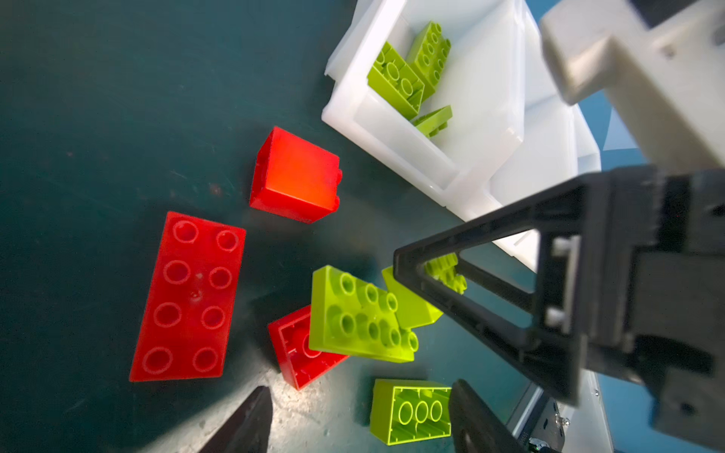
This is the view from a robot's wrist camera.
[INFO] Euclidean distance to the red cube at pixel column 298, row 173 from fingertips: 9.6 cm
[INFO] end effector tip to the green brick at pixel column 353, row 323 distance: 2.5 cm
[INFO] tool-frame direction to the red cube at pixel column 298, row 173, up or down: up
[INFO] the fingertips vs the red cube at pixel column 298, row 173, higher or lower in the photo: lower
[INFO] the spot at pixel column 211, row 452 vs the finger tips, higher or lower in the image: lower
